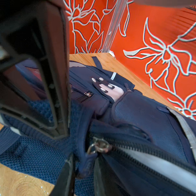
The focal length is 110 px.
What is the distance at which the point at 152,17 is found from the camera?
0.50 meters

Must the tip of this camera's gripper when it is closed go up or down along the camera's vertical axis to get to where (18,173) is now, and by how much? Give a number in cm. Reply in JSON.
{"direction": "down", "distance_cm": 7.5}

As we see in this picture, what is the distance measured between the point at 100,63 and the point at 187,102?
387 mm

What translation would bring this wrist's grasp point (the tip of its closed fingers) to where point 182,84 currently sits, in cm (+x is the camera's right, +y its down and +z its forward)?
(34.4, -10.1, 38.5)

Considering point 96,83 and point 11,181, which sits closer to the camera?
point 11,181

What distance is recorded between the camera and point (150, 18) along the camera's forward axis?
19.91 inches

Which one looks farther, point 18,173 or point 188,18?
point 188,18

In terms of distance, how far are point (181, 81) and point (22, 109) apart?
1.851 ft

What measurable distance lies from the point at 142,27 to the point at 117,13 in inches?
6.30

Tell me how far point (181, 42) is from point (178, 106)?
23.7cm

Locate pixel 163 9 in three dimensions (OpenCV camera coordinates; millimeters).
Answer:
(259, -335, 466)

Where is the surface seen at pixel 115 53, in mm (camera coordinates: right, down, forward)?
(101, -256, 685)

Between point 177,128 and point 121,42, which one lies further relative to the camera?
point 121,42

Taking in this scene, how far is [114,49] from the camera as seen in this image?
2.253 feet

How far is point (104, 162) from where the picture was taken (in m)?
0.08

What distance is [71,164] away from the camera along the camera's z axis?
76mm

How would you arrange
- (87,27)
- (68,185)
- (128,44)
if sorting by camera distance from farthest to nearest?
(128,44) → (87,27) → (68,185)

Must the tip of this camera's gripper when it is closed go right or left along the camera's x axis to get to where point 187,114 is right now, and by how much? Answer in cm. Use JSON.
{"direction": "right", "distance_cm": 36.5}

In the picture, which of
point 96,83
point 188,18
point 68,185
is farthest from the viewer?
point 188,18

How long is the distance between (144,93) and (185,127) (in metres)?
0.31

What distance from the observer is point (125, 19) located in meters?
0.59

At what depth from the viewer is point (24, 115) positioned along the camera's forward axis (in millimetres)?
71

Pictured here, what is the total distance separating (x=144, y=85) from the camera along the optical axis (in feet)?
1.76

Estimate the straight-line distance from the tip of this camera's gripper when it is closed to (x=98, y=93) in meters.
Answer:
0.20

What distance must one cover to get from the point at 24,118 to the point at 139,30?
2.063 feet

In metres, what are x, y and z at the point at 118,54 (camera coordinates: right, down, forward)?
(0.118, -0.246, 0.669)

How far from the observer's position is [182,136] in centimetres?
17.2
